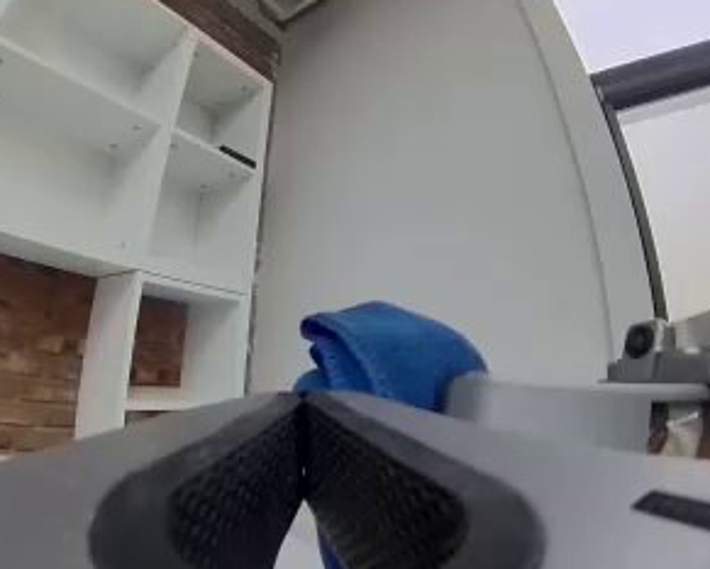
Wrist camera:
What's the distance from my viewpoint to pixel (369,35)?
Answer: approximately 127.3 cm
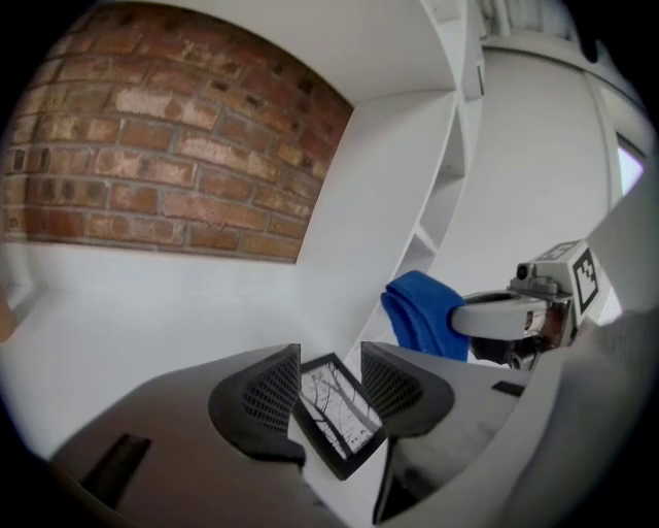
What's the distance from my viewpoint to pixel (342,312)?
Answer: approximately 26.5 cm
